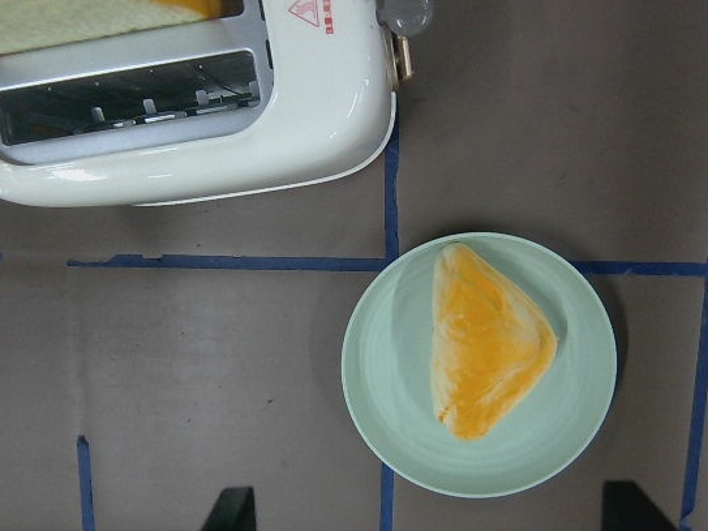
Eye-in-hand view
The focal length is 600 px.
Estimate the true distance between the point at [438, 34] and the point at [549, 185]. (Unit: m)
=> 0.134 metres
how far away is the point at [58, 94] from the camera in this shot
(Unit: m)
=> 0.313 metres, roughly.
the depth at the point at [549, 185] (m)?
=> 0.433 metres, roughly.
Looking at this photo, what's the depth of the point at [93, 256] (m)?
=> Looks like 0.470 metres.
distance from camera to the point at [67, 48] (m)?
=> It's 0.294 metres away.
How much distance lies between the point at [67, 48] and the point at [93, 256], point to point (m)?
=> That's roughly 0.210 metres.
